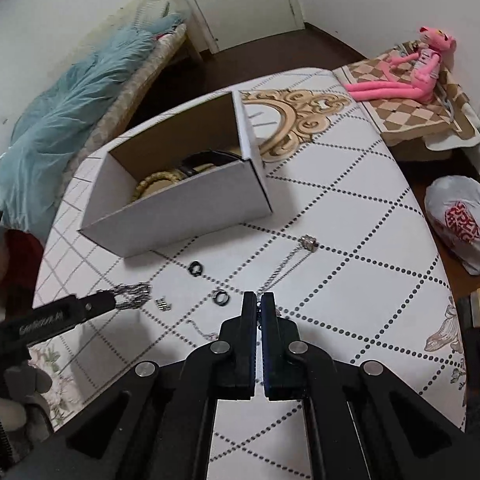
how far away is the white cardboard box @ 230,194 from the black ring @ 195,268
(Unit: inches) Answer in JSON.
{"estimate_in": 3.0}
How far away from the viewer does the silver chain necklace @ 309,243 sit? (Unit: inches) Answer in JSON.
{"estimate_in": 7.4}
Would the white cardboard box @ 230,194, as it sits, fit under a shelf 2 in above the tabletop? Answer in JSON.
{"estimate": false}
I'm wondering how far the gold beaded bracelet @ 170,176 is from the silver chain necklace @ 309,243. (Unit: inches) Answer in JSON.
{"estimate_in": 7.5}
